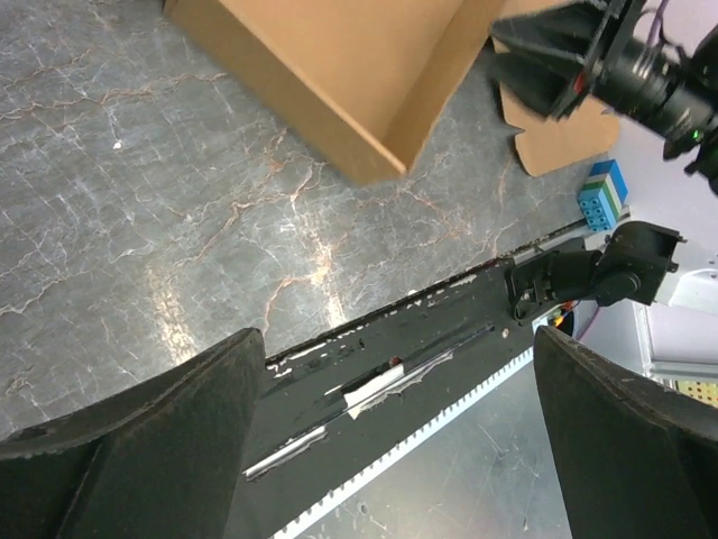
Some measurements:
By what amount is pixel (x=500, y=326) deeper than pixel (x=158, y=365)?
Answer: approx. 225 millimeters
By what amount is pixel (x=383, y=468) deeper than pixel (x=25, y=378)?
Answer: approx. 147 millimeters
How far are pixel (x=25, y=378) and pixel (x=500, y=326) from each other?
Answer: approx. 431 millimeters
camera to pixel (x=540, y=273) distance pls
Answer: approx. 584 millimeters
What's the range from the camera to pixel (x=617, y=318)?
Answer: approx. 743 millimeters
